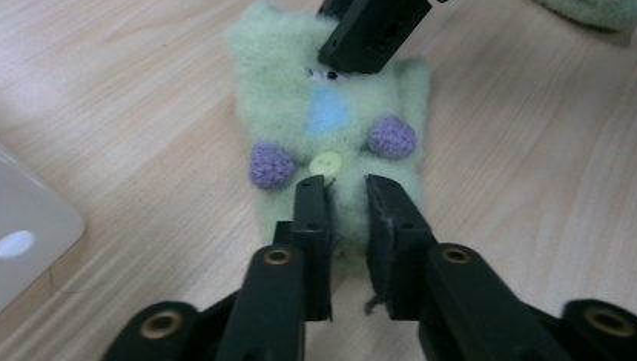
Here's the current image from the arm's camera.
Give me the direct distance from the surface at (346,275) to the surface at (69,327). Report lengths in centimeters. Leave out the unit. 8.9
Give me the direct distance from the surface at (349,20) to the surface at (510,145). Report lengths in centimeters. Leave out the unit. 8.9
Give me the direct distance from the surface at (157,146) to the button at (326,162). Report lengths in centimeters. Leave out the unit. 7.8
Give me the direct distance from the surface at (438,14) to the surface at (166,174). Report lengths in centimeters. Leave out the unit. 15.6
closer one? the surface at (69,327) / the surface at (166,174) surface at (69,327)
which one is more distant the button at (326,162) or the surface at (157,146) surface at (157,146)
